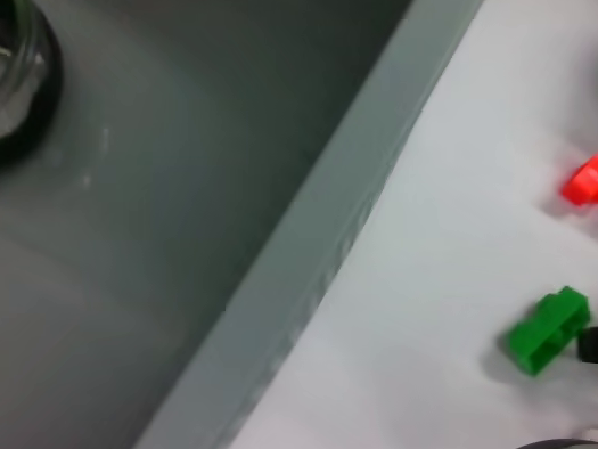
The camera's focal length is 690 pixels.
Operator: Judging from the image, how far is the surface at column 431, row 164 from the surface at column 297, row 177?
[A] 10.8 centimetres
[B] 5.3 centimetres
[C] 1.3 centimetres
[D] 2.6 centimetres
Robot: [B]
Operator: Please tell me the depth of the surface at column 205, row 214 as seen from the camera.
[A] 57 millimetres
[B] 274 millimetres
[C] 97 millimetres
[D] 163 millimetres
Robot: [B]
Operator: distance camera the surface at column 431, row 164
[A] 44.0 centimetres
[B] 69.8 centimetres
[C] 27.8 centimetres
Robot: [C]
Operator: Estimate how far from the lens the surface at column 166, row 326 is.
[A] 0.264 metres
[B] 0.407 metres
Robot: [A]
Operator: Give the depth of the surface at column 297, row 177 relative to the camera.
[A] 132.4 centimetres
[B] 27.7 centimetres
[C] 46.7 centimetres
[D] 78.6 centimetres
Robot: [B]
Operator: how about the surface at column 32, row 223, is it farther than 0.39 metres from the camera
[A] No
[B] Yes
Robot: [A]
